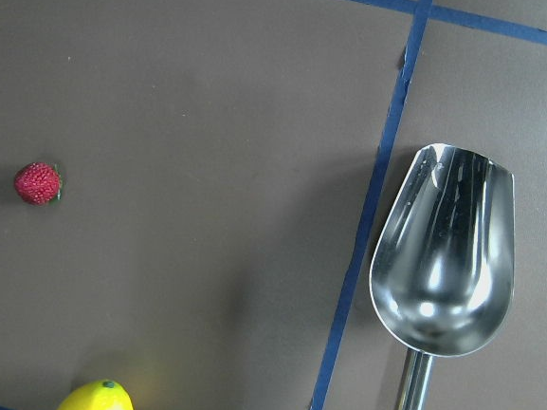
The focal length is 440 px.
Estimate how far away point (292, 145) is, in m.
0.337
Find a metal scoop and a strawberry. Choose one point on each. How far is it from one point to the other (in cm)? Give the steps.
Metal scoop: pixel (441, 278), depth ≈ 30.2 cm
Strawberry: pixel (36, 180), depth ≈ 32.6 cm
Gap in the image plane ≈ 29.9 cm
Depth gap = 32.6 - 30.2 = 2.4 cm
Straight-line distance = sqrt(gap in the image plane^2 + depth gap^2) = sqrt(29.9^2 + 2.4^2) = 30.0 cm
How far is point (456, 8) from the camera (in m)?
0.321
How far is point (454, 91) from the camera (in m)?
0.325
